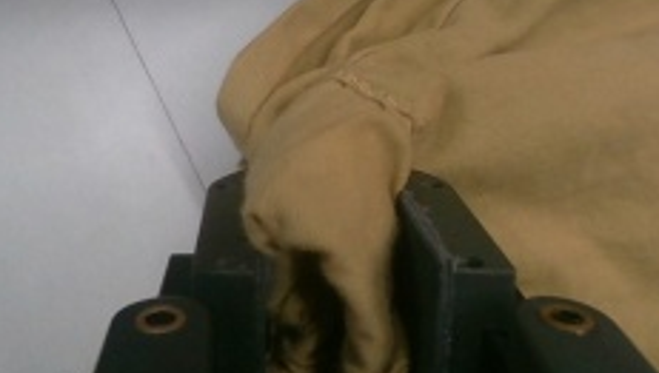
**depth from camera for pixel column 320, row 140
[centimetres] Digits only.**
9

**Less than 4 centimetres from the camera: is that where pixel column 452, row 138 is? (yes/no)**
no

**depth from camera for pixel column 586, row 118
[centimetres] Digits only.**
10

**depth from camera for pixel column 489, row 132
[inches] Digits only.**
4

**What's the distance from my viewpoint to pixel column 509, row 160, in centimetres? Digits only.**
10

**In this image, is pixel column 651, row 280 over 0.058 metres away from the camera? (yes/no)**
yes

